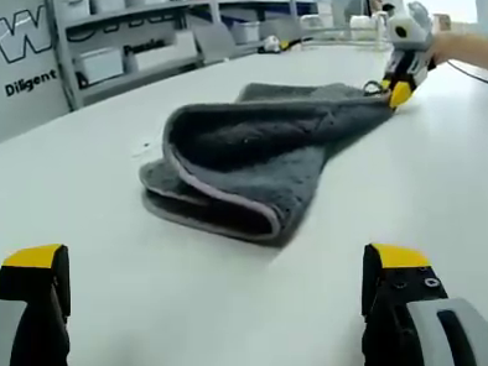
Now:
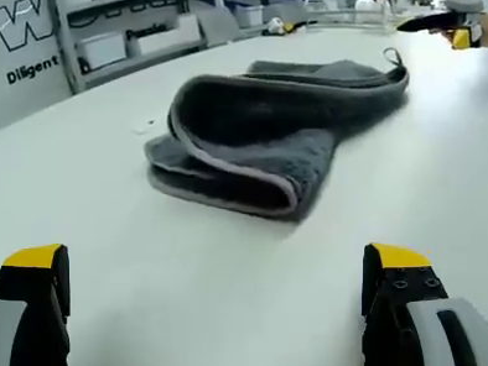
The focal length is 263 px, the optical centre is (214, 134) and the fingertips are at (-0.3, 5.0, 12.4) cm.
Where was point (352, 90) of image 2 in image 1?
[341, 116]
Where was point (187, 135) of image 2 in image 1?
[179, 161]
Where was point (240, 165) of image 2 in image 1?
[228, 192]
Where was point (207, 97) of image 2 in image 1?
[197, 125]
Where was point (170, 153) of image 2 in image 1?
[163, 178]
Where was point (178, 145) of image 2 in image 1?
[171, 170]
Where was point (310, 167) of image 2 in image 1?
[293, 196]
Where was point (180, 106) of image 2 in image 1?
[171, 134]
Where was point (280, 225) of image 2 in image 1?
[265, 250]
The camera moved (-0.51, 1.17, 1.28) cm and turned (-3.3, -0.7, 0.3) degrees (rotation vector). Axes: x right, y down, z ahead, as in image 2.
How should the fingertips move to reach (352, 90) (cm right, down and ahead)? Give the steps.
In image 1: (341, 116)
Lens distortion: too large to triangulate
Estimated depth ≈ 24.0 cm
Right of the camera ≈ 14.1 cm
Down from the camera ≈ -4.4 cm
Offset = (right, down, depth) - fingertips = (14.1, -4.4, 24.0) - (-0.3, 5.0, 12.4) = (14.4, -9.4, 11.6) cm
Between the fingers? no
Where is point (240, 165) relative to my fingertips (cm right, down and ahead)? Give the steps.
In image 1: (228, 192)
Lens distortion: too large to triangulate
Estimated depth ≈ 18.2 cm
Right of the camera = (x - centre x) * depth / focal length = (240 - 214) * 18.2 / 263 = 1.8 cm
Down from the camera = (y - centre y) * depth / focal length = (165 - 134) * 18.2 / 263 = 2.1 cm
Offset = (right, down, depth) - fingertips = (1.8, 2.1, 18.2) - (-0.3, 5.0, 12.4) = (2.1, -2.9, 5.8) cm
Between the fingers? no
